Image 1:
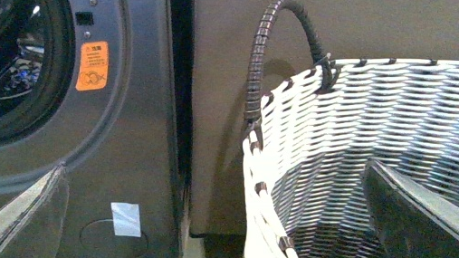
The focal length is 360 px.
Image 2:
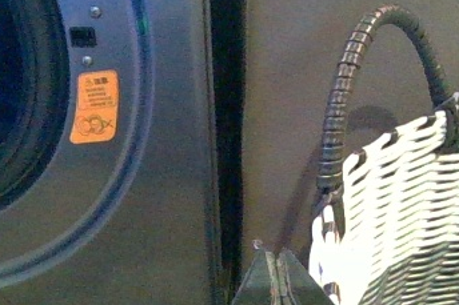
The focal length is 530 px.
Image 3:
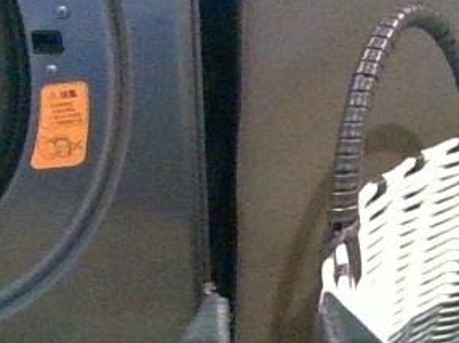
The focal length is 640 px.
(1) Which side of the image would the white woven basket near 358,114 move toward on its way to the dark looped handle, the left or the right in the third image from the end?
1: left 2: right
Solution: 1
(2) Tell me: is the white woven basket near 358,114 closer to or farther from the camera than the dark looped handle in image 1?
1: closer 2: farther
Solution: 2
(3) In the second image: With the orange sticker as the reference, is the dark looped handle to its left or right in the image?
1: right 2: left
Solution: 1
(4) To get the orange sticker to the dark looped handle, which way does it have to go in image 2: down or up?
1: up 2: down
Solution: 2
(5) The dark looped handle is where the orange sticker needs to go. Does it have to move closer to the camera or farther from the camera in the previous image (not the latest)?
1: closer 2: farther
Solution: 1
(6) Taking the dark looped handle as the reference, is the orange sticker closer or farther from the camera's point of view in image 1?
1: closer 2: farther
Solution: 2
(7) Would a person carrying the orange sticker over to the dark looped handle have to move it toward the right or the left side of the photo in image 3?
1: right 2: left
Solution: 1
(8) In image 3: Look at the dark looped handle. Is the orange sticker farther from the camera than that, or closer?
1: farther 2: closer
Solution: 1
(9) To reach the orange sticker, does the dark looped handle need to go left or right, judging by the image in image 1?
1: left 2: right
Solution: 1
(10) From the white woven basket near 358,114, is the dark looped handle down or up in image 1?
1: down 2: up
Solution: 2
